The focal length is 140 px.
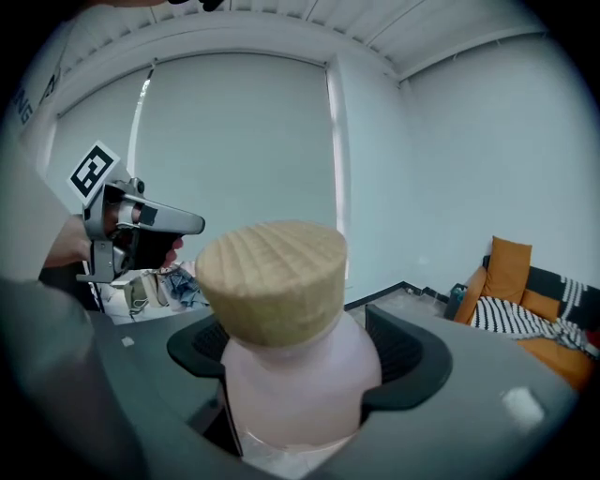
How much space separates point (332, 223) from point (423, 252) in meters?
1.196

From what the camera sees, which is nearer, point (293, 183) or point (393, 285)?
point (293, 183)

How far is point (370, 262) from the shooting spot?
4.105 ft

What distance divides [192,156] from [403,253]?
221.6cm

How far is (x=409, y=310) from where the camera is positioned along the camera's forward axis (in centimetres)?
117.2

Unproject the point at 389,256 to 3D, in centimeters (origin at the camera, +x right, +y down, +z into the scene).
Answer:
(91.9, 19.5, 133.9)

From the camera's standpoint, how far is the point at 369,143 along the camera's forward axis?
1.031m

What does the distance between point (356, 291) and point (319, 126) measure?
1551mm

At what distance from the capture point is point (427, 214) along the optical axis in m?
1.274

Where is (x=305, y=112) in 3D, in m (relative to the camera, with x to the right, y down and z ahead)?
(0.029, -1.072, 0.981)

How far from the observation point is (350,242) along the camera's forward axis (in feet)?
3.679

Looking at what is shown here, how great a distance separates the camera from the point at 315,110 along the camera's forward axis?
1001 mm

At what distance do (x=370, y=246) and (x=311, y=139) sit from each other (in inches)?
41.96

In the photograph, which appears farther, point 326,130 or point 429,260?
point 429,260

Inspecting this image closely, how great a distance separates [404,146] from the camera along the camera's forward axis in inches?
46.72

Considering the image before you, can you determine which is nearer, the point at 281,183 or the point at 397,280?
the point at 281,183

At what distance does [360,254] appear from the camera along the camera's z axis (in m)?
1.187
